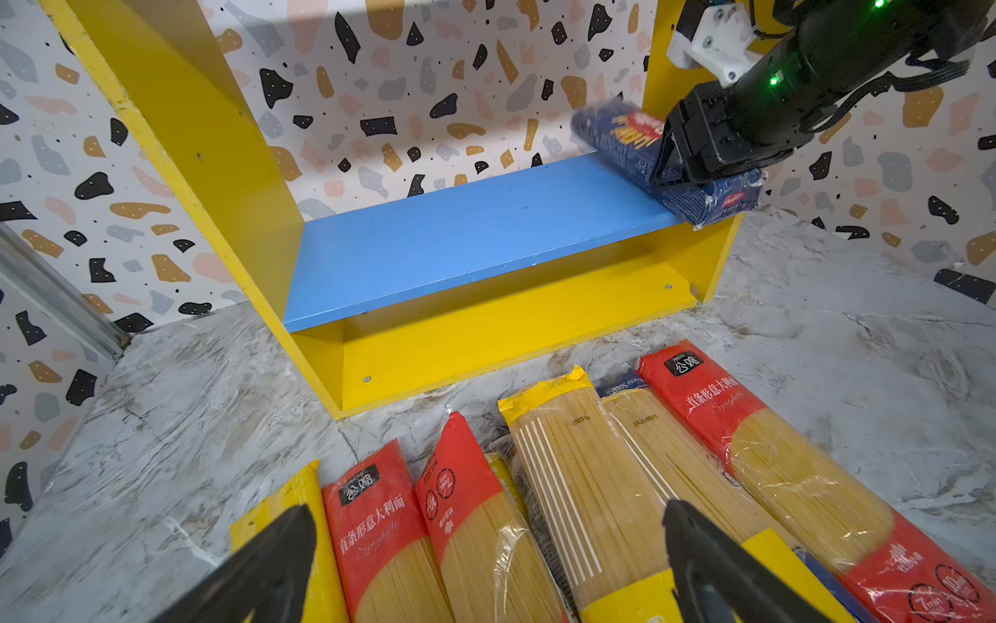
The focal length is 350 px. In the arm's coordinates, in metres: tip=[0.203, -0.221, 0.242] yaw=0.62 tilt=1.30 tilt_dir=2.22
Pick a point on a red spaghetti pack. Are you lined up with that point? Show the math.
Red spaghetti pack: at (887, 561)
Where the gripper would land if it went straight down: below the image
Error right in the image ≈ 0.262 m
Error up in the image ≈ 0.040 m
Image right, in the arm's axes = (cos(yaw), sin(yaw)) = (cos(0.62), sin(0.62)) = (0.814, 0.581)
Image up, in the arm's axes = (-sin(yaw), cos(yaw)) = (-0.581, 0.814)
Move = error right * image right + error up * image up = 0.262 * (0.814, 0.581) + 0.040 * (-0.581, 0.814) = (0.190, 0.185) m
Target = tip + move = (0.203, -0.221) + (0.190, 0.185) = (0.393, -0.036) m
Distance to move = sqrt(0.190^2 + 0.185^2) = 0.265 m
Lined up (within 0.02 m)? 0.265 >= 0.02, so no
